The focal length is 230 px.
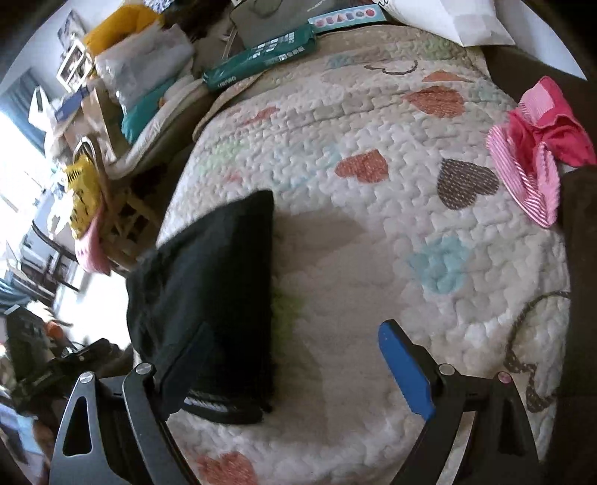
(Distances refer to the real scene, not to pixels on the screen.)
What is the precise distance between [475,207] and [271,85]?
54.0 centimetres

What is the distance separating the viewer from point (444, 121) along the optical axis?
216mm

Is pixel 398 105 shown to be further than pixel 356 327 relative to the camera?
Yes

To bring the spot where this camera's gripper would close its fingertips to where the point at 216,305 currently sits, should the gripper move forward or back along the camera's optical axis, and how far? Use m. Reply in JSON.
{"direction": "forward", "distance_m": 0.031}

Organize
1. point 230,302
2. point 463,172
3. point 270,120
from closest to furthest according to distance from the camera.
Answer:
point 230,302 → point 463,172 → point 270,120

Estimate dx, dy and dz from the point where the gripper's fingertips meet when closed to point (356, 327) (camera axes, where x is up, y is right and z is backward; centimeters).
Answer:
(-1.8, 4.7, -4.2)

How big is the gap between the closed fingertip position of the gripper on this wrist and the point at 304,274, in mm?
86

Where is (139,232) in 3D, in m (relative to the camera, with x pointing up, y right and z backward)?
(0.120, -0.743, -0.912)

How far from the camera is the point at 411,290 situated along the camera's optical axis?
0.552 ft

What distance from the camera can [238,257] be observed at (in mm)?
180

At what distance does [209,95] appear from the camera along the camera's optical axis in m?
0.503

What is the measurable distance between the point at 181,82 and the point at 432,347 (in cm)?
95.1

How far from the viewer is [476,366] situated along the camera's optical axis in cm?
11.4

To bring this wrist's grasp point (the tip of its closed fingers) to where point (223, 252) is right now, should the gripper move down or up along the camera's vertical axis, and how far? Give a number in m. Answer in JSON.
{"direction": "up", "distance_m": 0.041}

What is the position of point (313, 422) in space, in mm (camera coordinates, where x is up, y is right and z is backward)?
(-128, 15, -144)

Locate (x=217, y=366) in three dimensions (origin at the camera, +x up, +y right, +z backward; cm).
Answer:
(-7.6, -5.4, -14.1)

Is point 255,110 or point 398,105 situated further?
point 255,110

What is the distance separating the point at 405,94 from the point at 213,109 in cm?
48.2

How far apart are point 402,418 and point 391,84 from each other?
1.349 feet

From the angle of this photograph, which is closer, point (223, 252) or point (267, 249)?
point (223, 252)

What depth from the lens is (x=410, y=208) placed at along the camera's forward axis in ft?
0.657

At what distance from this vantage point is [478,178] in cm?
17.5

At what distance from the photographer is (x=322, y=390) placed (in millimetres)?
156

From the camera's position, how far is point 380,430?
0.121 meters

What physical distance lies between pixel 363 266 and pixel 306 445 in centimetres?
15.9

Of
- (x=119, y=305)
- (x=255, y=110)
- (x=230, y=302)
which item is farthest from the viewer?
(x=119, y=305)

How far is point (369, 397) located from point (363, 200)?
0.184m
